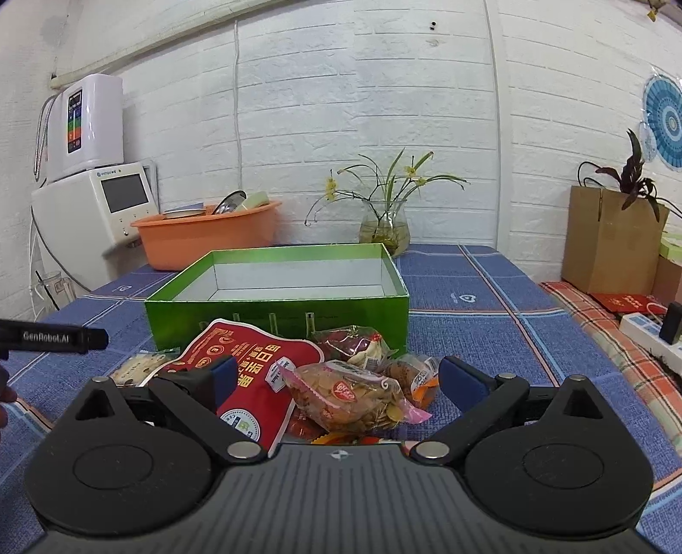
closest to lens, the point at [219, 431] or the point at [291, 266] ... The point at [219, 431].
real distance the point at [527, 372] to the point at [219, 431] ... 30.4 centimetres.
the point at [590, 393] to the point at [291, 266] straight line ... 46.1 centimetres.
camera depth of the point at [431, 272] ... 57.5 centimetres.
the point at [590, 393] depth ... 6.6 centimetres.
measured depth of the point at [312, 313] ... 29.9 centimetres.
